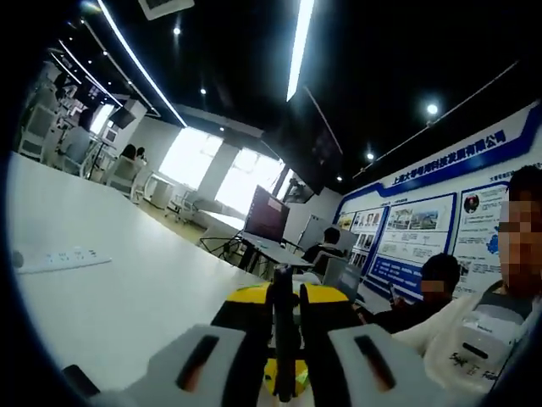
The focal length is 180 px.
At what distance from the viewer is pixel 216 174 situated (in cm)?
457.6

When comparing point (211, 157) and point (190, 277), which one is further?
point (211, 157)

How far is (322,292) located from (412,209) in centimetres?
233.5

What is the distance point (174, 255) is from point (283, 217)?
26.34 inches

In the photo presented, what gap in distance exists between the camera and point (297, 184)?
1832mm

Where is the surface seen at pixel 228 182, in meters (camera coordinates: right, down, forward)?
(-1.473, -0.631, 4.611)

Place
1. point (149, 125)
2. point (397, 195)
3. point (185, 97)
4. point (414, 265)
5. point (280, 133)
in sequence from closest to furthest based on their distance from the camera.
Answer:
point (280, 133), point (414, 265), point (397, 195), point (185, 97), point (149, 125)

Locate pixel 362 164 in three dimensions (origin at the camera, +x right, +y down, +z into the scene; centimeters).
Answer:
(169.5, -88.8, 351.0)

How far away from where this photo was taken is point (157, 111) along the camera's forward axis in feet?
13.223

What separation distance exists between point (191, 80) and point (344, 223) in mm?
4678

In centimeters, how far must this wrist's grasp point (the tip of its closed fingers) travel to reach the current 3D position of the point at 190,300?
29.4

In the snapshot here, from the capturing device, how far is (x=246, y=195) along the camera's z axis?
15.168ft

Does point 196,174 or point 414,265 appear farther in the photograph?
point 196,174

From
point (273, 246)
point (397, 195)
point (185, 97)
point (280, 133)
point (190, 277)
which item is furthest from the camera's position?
point (185, 97)

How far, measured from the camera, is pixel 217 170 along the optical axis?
4.595 metres

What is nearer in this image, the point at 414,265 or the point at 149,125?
the point at 414,265

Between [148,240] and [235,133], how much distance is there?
4.617 m

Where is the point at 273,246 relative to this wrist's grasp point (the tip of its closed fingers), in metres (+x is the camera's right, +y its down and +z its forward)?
(-0.048, 0.149, 0.753)

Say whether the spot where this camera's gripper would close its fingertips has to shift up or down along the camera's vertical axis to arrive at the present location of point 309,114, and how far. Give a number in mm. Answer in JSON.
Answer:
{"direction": "up", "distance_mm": 510}

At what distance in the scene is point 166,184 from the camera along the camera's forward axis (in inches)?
144.07

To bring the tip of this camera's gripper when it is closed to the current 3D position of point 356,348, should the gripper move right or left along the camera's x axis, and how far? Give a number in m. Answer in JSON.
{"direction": "right", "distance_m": 0.029}

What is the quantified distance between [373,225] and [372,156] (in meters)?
1.359

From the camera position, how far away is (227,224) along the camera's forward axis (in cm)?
206.3

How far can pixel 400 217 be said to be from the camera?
199.4 cm

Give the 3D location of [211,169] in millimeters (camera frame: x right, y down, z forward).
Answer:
(-1979, -1021, 4570)

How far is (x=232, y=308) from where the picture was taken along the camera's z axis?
0.077 metres

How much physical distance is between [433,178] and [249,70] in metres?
3.058
